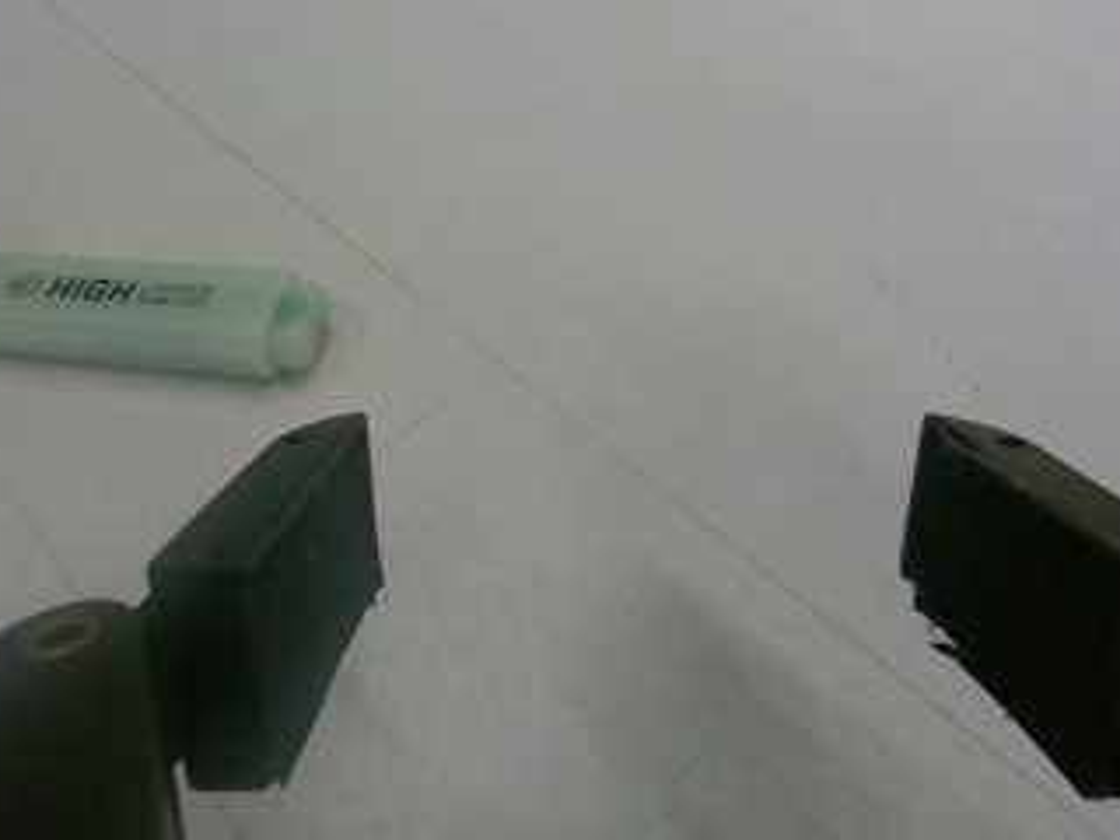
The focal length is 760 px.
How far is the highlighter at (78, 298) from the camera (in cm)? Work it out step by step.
Actual span ≈ 2.3 cm
Edges: (74, 360), (82, 259)
Span in pixels = sqrt((82 - 74)^2 + (360 - 259)^2) = 101 px
Depth = focal length * actual span / span in pixels = 760 * 2.3 / 101 = 17.3 cm
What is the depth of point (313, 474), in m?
0.080
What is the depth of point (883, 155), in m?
0.222
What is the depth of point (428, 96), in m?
0.234
